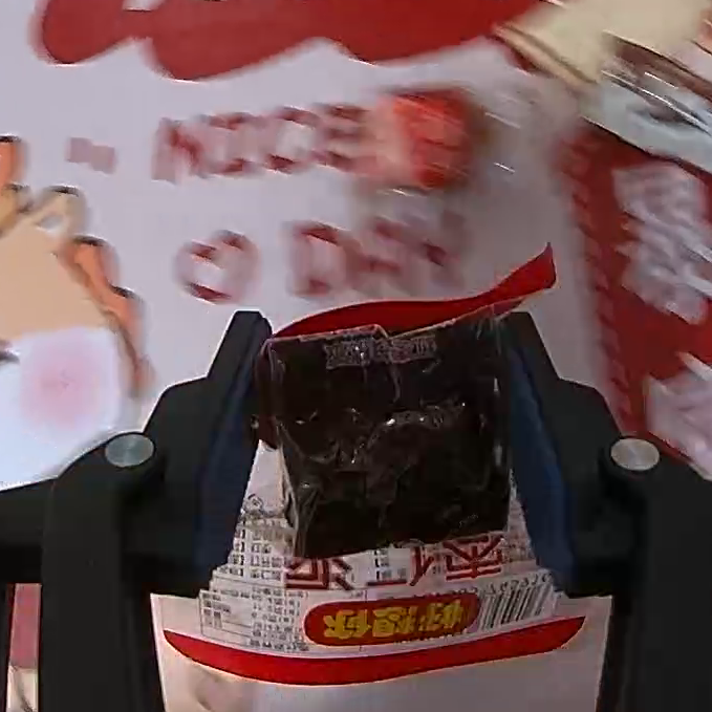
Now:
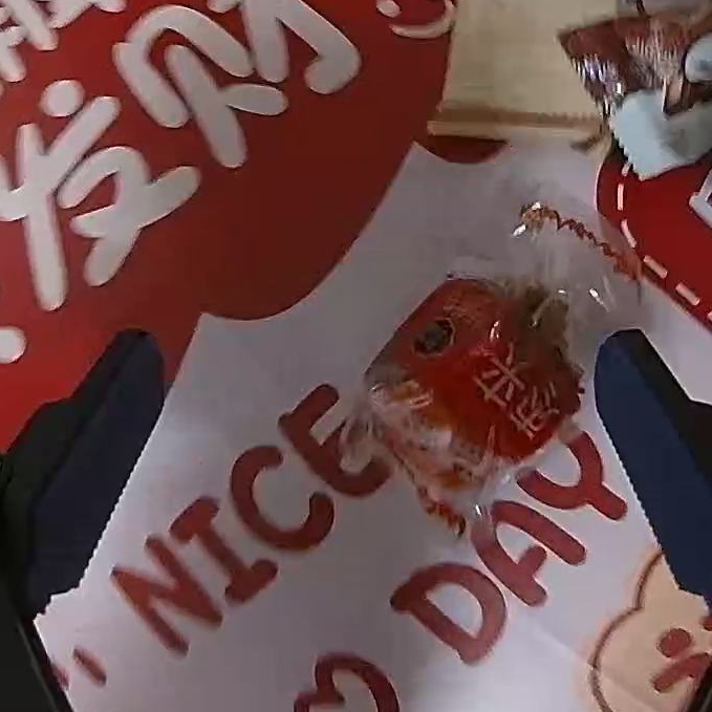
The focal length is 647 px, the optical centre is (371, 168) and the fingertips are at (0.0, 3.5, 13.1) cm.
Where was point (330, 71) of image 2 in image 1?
out of view
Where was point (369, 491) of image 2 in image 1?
[334, 165]
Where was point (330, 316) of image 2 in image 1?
[389, 80]
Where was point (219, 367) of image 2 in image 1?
[314, 65]
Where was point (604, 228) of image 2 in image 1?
[557, 142]
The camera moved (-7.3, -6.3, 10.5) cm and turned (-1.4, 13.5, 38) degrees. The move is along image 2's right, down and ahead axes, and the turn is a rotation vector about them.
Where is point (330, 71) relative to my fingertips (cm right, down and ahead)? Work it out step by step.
Match in image 1: out of view, so can't triangulate
Estimated depth: about 21.3 cm
Right of the camera = (x - centre x) * depth / focal length = (330 - 371) * 21.3 / 647 = -1.3 cm
Down from the camera = (y - centre y) * depth / focal length = (71 - 168) * 21.3 / 647 = -3.2 cm
From the fingertips = (right, down, depth) - fingertips = (-1.3, -3.2, 21.3) - (0.0, 3.5, 13.1) = (-1.3, -6.7, 8.2) cm
If I closed now, would that point be between the fingertips? no
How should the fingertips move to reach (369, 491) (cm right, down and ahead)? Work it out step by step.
Match in image 1: (334, 165)
Lens distortion: too large to triangulate
Estimated depth: about 15.8 cm
Right of the camera: about -0.1 cm
Down from the camera: about 8.7 cm
From the fingertips = (right, down, depth) - fingertips = (-0.1, 8.7, 15.8) - (0.0, 3.5, 13.1) = (-0.1, 5.2, 2.7) cm
If I closed now, would that point be between the fingertips? no
